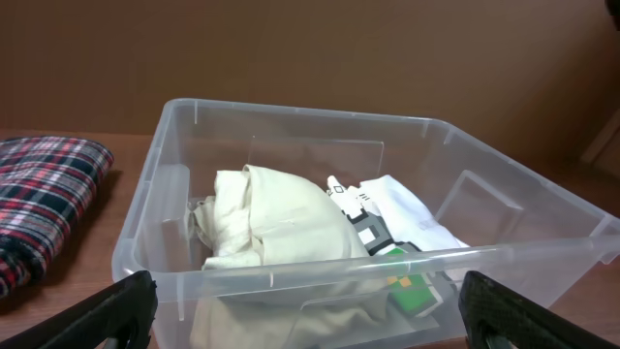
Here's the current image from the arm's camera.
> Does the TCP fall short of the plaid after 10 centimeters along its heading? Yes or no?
yes
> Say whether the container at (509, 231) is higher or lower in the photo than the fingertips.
higher
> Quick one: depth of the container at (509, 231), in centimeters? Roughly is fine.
36 centimeters
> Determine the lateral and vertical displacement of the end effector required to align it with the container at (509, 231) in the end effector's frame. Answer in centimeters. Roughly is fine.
23 centimeters to the right and 15 centimeters down
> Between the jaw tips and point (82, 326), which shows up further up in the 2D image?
the jaw tips
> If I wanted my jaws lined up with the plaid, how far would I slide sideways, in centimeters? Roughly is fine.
28 centimeters to the left
